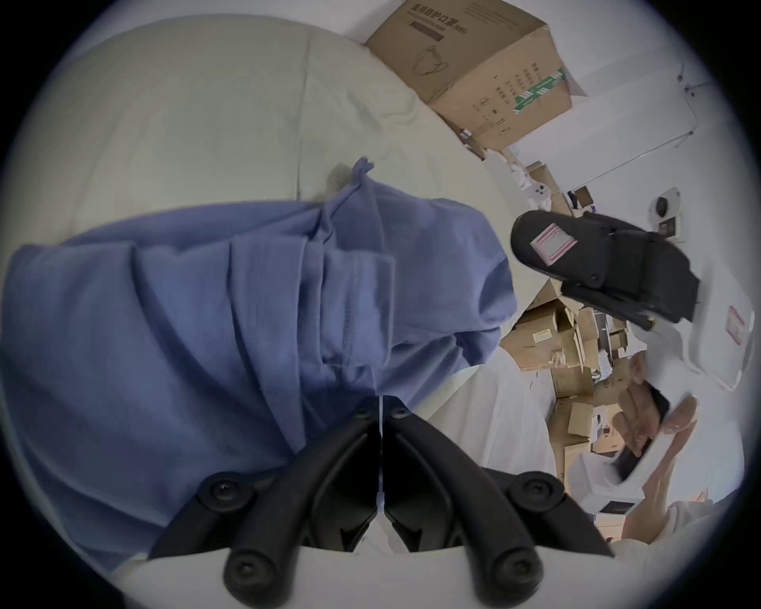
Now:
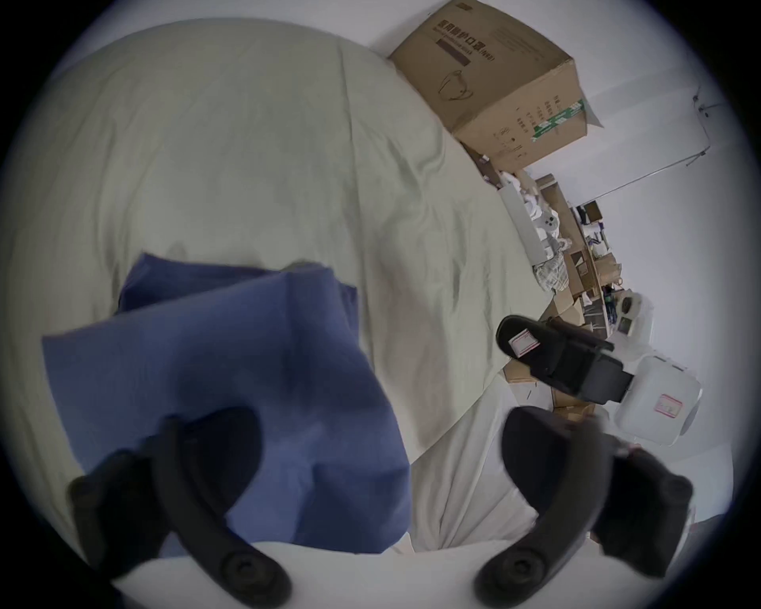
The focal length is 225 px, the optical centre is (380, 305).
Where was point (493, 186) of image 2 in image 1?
[477, 156]
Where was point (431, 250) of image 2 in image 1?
[395, 183]
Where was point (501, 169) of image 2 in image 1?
[486, 146]
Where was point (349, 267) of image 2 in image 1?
[276, 179]
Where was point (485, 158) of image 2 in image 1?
[467, 133]
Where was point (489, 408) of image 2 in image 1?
[489, 387]
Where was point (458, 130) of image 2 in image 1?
[435, 101]
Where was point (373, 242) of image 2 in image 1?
[313, 160]
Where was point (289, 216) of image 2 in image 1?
[215, 135]
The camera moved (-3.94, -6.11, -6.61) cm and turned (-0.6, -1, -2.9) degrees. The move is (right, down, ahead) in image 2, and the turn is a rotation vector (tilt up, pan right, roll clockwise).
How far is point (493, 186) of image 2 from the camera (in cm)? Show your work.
Match in image 1: (477, 156)
Lens distortion: too large to triangulate
Estimated depth ≈ 61.2 cm
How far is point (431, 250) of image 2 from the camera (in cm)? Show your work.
Match in image 1: (395, 183)
Lens distortion: too large to triangulate
Estimated depth ≈ 28.2 cm
